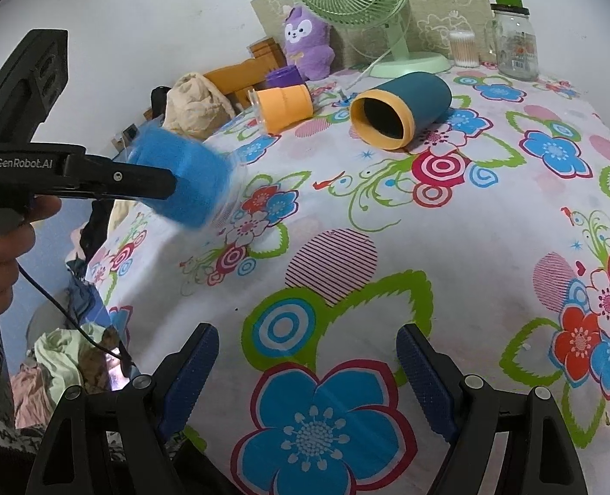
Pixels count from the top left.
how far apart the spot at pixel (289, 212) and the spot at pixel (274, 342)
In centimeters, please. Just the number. 11.3
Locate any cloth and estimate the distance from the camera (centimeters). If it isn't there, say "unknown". (460, 236), 14.3 cm
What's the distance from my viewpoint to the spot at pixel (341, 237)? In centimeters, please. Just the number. 17.9
